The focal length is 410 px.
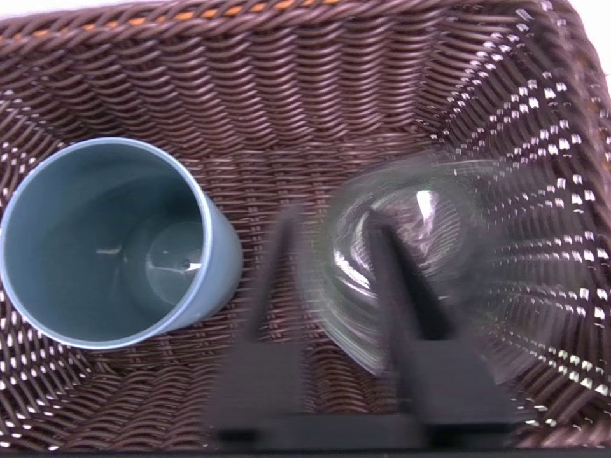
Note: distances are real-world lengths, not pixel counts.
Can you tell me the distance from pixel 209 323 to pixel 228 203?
7.4 cm

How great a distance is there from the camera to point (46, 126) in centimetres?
22.1

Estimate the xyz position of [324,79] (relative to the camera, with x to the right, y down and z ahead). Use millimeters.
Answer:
(10, -77, 211)

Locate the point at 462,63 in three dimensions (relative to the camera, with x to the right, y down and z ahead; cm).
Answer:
(7.8, -8.2, 20.5)

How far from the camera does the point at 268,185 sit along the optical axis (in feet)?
0.85

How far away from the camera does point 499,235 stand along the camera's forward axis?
0.22 meters

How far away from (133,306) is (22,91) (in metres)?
0.12

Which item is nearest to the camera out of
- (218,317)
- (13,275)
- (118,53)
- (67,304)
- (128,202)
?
(13,275)

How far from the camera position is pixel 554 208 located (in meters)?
0.18

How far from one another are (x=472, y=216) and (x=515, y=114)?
0.186ft

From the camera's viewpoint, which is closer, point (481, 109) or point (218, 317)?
point (481, 109)

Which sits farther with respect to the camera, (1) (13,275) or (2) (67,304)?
(2) (67,304)

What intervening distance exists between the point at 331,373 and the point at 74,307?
0.416 feet

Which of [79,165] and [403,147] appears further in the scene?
[403,147]

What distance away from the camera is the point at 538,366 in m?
0.18

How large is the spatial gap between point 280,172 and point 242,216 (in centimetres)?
3.7

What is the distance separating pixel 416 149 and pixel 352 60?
3.25 inches

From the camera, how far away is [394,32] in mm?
189

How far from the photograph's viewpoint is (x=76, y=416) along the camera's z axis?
0.20 meters

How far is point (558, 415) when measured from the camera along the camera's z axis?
6.07 inches

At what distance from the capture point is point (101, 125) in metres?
0.23

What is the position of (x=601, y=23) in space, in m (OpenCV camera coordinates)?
(0.202, -0.140, 0.281)

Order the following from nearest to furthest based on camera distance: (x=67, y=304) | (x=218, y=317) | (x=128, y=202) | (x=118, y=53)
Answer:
(x=67, y=304) < (x=118, y=53) < (x=128, y=202) < (x=218, y=317)
